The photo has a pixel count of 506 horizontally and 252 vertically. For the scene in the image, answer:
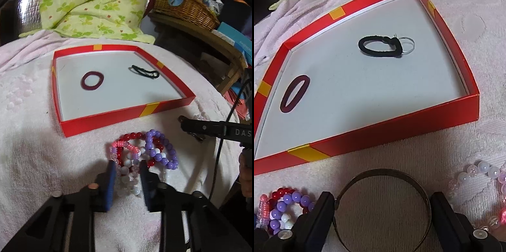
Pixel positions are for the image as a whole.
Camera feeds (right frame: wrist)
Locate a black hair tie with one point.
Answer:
(381, 46)

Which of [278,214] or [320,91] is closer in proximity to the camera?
[278,214]

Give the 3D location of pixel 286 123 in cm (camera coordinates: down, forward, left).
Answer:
(-0.5, 22.4, 11.4)

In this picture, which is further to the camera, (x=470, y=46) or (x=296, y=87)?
(x=296, y=87)

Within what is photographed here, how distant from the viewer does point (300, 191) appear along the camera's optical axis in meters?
0.17

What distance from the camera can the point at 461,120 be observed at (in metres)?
0.13

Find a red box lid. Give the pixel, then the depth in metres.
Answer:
(363, 138), 0.143 metres

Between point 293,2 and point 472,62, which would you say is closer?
point 472,62

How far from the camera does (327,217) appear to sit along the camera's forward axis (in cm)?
10.1

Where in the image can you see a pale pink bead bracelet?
(490, 190)

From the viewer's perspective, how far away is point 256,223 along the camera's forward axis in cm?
15.1

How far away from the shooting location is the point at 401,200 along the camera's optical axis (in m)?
0.12

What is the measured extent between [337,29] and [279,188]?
25.7 cm

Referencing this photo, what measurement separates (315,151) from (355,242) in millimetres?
79

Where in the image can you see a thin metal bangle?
(383,216)

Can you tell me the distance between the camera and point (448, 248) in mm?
76

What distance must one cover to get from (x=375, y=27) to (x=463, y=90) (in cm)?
16.4

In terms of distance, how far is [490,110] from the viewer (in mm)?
132

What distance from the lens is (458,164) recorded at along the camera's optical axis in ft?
0.40

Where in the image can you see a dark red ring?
[294,93]

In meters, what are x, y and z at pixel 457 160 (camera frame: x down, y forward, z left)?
(0.022, 0.124, -0.051)

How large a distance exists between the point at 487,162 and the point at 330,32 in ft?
0.99
